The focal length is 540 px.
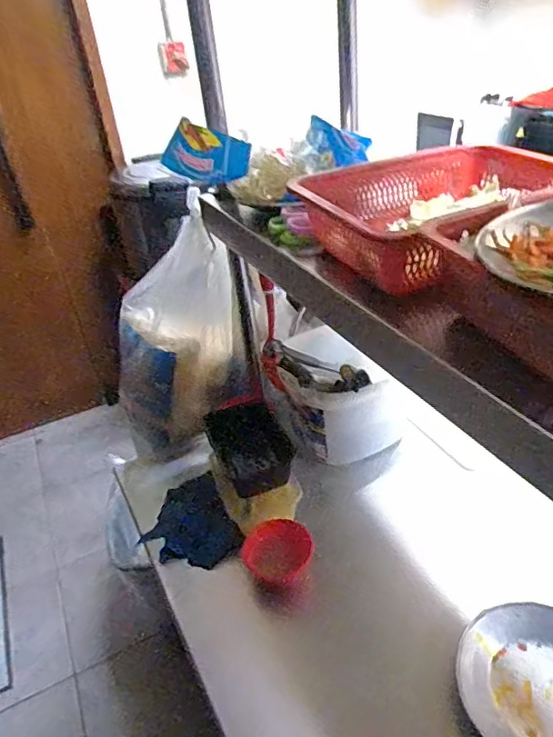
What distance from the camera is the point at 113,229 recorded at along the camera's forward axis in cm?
200.3

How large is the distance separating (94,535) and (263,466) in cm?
130.2

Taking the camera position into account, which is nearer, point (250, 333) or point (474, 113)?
point (250, 333)

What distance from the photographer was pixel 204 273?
37.33 inches

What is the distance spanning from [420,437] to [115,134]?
1.586 meters

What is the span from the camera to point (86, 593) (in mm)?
1804

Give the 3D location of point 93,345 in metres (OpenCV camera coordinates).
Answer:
(-0.842, -0.104, 2.560)

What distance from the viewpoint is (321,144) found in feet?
2.398

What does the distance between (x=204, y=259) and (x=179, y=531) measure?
45.3 cm

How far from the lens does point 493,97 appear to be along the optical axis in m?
2.473

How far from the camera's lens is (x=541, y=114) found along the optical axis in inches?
79.68

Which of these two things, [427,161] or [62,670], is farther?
[62,670]

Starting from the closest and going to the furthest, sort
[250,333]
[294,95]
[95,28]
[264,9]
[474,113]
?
1. [264,9]
2. [294,95]
3. [250,333]
4. [95,28]
5. [474,113]

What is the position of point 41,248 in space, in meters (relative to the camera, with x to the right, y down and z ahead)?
(-0.835, -0.428, 1.990)

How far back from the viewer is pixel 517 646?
0.679 metres

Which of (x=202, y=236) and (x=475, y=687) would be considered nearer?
(x=475, y=687)

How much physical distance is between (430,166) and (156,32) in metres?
1.540

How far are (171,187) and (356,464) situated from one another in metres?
1.162

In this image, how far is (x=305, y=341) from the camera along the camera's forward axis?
106.3 centimetres

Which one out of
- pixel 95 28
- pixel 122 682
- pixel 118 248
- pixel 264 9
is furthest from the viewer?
pixel 118 248

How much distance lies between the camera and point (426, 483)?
0.959 metres

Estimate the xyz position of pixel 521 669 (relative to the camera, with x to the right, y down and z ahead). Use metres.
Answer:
(0.309, 0.379, 0.660)

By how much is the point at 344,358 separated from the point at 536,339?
2.315 ft
